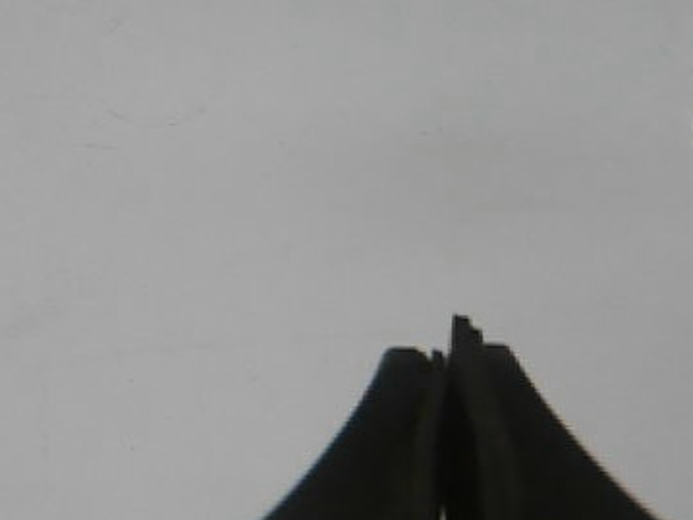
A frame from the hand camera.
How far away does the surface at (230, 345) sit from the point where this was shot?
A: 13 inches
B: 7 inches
A
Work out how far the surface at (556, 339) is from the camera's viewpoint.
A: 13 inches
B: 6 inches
A
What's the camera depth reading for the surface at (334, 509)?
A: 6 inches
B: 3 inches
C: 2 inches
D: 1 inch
B
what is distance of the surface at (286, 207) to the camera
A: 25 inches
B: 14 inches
B
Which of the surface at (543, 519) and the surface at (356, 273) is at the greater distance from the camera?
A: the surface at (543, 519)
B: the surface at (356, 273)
B
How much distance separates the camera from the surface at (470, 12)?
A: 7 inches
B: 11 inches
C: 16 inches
C
